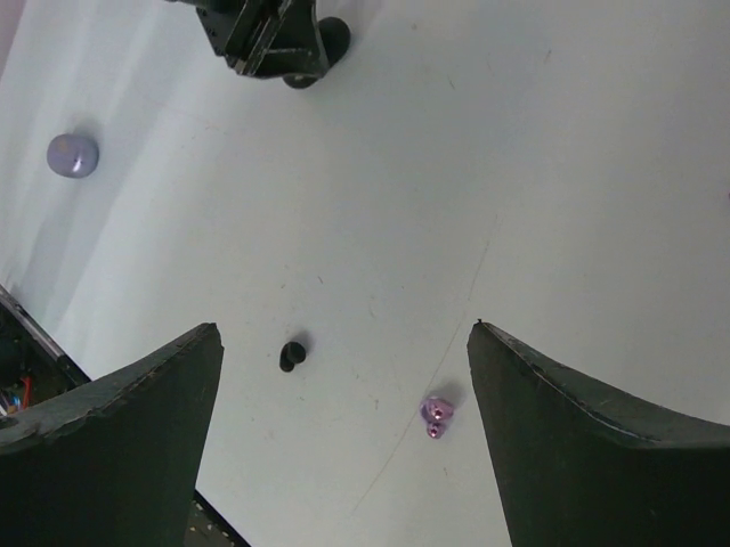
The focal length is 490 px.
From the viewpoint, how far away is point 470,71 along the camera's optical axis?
0.363 metres

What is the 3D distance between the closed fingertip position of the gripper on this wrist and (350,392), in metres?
0.260

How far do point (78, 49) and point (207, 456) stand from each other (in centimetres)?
48.1

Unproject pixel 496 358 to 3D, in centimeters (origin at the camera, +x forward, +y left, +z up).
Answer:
(12.4, -3.3, -2.1)

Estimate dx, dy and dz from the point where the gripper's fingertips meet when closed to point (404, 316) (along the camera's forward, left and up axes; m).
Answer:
(0.230, -0.036, -0.015)

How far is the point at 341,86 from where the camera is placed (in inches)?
16.03

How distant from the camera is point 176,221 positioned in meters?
0.481

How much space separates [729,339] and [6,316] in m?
0.717

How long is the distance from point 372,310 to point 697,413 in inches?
8.72

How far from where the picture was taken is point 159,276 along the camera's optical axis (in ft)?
1.603

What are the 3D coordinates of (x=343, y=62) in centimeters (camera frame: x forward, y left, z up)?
(40.7, 1.8, 17.6)

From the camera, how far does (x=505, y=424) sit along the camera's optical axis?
0.116 m

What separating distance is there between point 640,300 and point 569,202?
0.251ft

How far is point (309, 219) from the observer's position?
0.417m

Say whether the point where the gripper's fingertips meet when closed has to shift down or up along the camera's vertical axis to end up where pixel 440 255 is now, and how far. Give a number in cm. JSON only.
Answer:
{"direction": "up", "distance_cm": 3.1}

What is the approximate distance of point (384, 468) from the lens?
0.382 meters

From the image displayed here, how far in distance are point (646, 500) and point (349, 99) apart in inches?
15.15

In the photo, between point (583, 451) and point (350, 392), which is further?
point (350, 392)

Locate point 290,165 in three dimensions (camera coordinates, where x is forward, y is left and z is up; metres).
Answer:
(0.426, 0.065, 0.094)

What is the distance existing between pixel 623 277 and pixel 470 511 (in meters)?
0.194

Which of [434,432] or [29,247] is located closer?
[434,432]

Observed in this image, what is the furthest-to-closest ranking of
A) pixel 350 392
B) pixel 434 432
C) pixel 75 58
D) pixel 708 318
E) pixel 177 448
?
pixel 75 58
pixel 350 392
pixel 434 432
pixel 708 318
pixel 177 448

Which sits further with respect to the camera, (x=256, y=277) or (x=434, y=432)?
(x=256, y=277)

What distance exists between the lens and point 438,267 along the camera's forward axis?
0.369m

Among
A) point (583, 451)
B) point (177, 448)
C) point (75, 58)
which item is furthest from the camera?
point (75, 58)

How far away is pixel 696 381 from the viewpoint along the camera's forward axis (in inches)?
11.84

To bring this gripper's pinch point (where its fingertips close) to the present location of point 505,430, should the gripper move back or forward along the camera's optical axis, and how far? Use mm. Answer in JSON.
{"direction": "back", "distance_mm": 33}
